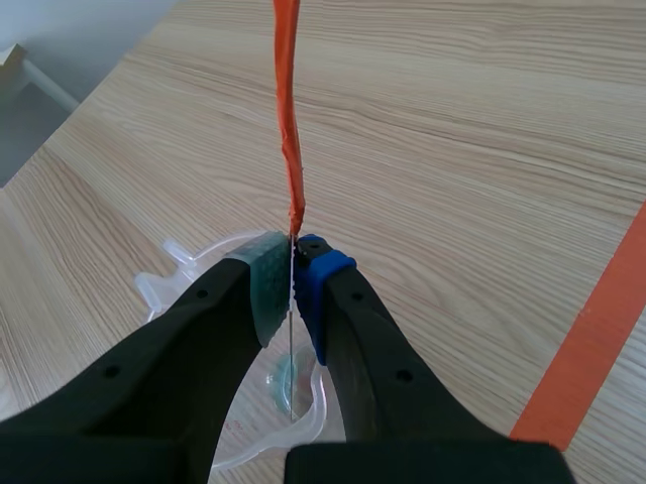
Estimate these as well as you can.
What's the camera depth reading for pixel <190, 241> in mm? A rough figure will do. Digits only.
325
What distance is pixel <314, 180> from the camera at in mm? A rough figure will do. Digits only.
300
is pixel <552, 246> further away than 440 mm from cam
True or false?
false
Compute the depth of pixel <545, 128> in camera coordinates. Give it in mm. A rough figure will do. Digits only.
240
